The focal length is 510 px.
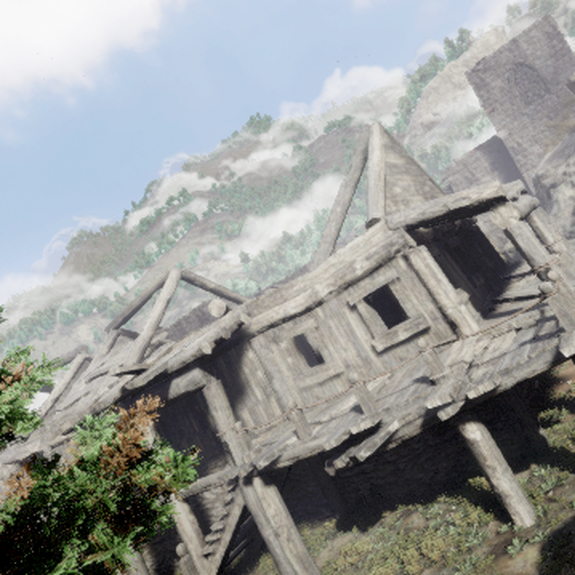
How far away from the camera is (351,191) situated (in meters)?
14.7

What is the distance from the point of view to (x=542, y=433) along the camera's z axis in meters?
9.95

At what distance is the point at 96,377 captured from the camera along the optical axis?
1785cm

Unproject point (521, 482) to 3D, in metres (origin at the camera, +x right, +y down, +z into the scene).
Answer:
(4.32, 3.56, 9.15)

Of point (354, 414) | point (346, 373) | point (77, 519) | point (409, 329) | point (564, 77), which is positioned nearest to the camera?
point (77, 519)

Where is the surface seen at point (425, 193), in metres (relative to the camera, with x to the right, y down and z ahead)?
(4.36, -2.97, 15.58)

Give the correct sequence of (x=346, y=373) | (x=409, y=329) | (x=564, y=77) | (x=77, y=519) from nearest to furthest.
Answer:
(x=77, y=519) < (x=409, y=329) < (x=346, y=373) < (x=564, y=77)

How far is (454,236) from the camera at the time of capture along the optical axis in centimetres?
1440

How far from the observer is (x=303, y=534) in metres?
13.0

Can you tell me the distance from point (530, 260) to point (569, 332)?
2.60 metres

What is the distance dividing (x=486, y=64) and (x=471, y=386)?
31.0 metres

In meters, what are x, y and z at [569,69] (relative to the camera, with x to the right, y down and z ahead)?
(17.38, -13.41, 29.67)

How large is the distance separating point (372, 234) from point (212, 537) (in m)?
7.47

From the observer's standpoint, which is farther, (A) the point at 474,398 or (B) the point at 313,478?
(B) the point at 313,478

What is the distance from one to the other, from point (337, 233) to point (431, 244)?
3.05m

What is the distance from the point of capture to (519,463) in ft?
32.9

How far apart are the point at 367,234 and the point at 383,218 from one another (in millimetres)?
495

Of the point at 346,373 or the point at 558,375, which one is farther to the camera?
the point at 558,375

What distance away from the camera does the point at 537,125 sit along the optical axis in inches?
1233

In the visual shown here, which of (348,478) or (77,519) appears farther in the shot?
(348,478)

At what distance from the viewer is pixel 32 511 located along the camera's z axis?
8.38ft

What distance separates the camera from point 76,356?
2370 cm

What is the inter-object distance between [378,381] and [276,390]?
2.95 metres
